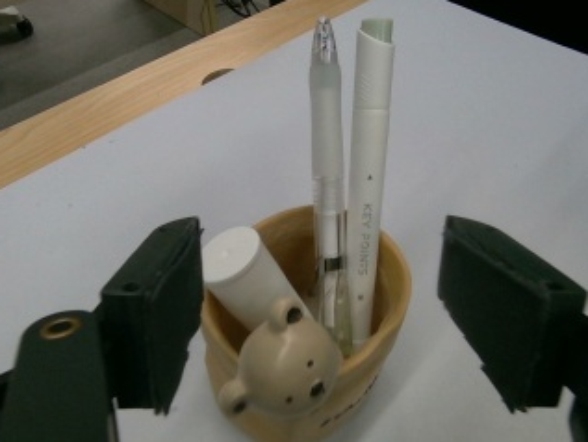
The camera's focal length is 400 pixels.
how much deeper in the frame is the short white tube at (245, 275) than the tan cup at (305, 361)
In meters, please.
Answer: ~0.024 meters
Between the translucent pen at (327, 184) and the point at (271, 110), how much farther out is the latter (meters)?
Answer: ~0.171 meters
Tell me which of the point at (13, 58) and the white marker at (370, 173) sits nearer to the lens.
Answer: The white marker at (370, 173)
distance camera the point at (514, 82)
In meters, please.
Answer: ~0.357 meters
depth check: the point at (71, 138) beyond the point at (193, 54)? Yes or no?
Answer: No
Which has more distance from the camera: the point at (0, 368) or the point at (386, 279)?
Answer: The point at (0, 368)
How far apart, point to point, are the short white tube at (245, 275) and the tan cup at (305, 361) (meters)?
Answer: ~0.035 meters
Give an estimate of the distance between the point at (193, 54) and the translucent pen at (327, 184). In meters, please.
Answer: ~0.326 meters
